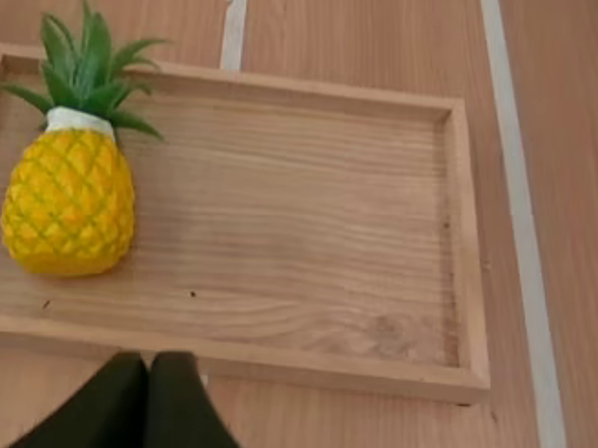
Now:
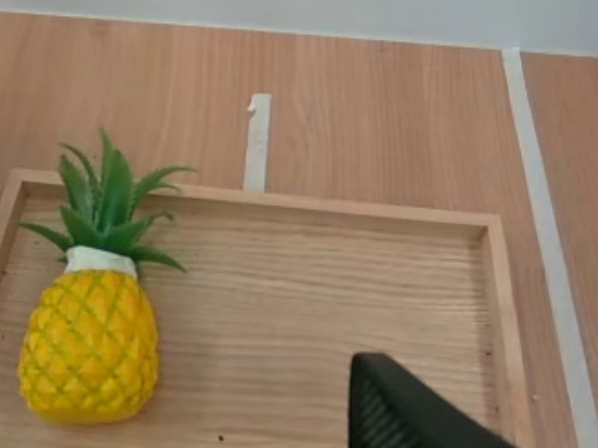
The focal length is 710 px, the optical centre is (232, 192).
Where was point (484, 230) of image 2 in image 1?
[448, 113]
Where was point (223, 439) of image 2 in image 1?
[195, 295]
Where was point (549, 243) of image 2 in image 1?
[509, 130]
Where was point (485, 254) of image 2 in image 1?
[448, 136]
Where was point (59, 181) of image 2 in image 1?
[40, 52]
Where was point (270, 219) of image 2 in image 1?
[244, 98]
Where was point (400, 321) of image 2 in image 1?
[365, 194]
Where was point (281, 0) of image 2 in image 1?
out of view
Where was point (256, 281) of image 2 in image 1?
[229, 155]
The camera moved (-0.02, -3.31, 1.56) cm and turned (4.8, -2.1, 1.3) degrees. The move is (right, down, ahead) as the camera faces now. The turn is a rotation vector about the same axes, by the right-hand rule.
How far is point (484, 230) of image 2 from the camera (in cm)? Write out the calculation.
In image 1: (448, 113)
Lens distortion: small
Corrected for the turn = (448, 113) rotated by (-4.8, 2.1, -1.3) degrees = (474, 167)
Shift in y = 167 - 230 = -63 px
Pixels from centre = 167 - 192 = -25 px
Depth = (focal length * move down - pixels from centre * move ahead) / shift = (710 * (-3.31) - (-25) * 1.56) / (-63) = (-2350.1 - (-39)) / (-63) = -2311.1 / (-63) = 36.7 cm
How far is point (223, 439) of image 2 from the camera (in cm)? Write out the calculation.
In image 1: (195, 295)
Lens distortion: small
Corrected for the turn = (195, 295) rotated by (-4.8, 2.1, -1.3) degrees = (224, 357)
Shift in y = 357 - 439 = -82 px
Pixels from centre = 357 - 192 = 165 px
Depth = (focal length * move down - pixels from centre * move ahead) / shift = (710 * (-3.31) - 165 * 1.56) / (-82) = (-2350.1 - 257.4) / (-82) = -2607.5 / (-82) = 31.8 cm
